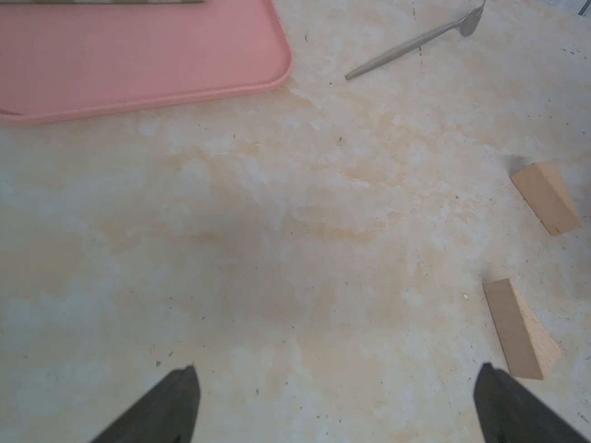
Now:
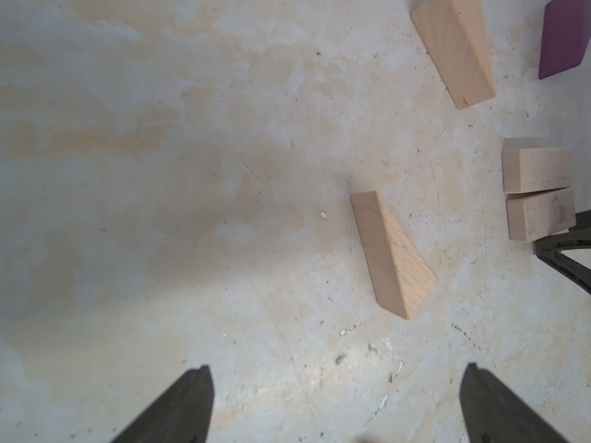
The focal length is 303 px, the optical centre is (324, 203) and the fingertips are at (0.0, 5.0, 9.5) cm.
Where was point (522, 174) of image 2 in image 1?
out of view
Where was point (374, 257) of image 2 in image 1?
[506, 331]
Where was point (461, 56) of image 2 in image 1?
[551, 201]
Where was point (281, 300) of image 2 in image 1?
[441, 353]
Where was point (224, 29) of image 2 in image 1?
[408, 183]
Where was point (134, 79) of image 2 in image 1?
[366, 206]
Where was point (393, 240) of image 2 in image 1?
[524, 313]
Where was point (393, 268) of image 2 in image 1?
[527, 335]
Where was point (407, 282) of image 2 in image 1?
[539, 347]
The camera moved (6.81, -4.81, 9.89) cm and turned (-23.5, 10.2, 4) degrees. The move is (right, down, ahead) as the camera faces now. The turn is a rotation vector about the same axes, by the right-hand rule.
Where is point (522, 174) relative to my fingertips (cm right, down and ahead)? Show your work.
Match in image 1: out of view, so can't triangulate
Depth ~ 20.8 cm
Right of the camera = (x - centre x) * depth / focal length = (522 - 324) * 20.8 / 303 = 13.6 cm
Down from the camera = (y - centre y) * depth / focal length = (174 - 203) * 20.8 / 303 = -2.0 cm
From the fingertips = (right, down, depth) - fingertips = (13.6, -2.0, 20.8) - (0.0, 5.0, 9.5) = (13.6, -7.0, 11.3) cm
Is that point where the fingertips would close? no
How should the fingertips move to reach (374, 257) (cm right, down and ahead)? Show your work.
Match in image 1: (506, 331)
Lens distortion: small, but non-square pixels can throw off triangulation
Depth ~ 16.5 cm
Right of the camera = (x - centre x) * depth / focal length = (374 - 324) * 16.5 / 303 = 2.7 cm
Down from the camera = (y - centre y) * depth / focal length = (257 - 203) * 16.5 / 303 = 2.9 cm
From the fingertips = (right, down, depth) - fingertips = (2.7, 2.9, 16.5) - (0.0, 5.0, 9.5) = (2.7, -2.1, 7.0) cm
Is that point where the fingertips would close? no
